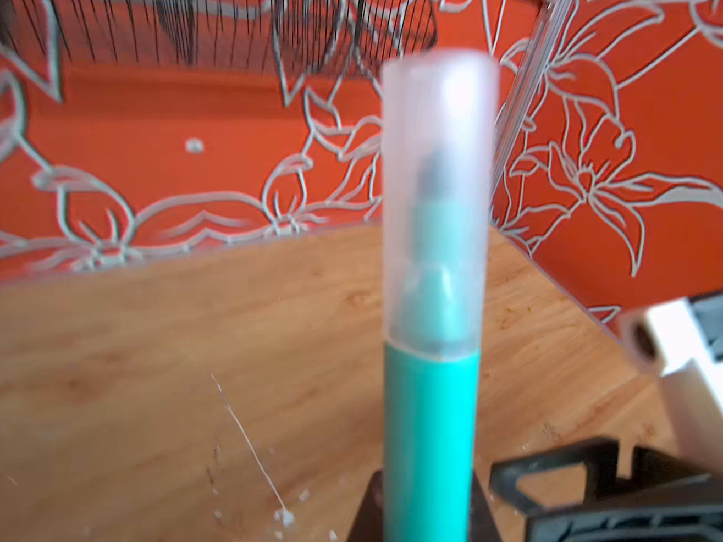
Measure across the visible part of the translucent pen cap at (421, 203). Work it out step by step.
Actual size ≈ 1.6 cm
Opposite edges: (382, 203), (489, 204)
Size in pixels = √((489 - 382)² + (204 - 203)²) = 107 px
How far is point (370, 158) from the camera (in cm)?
64.8
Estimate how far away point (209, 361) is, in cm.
41.7
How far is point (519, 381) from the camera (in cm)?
50.5
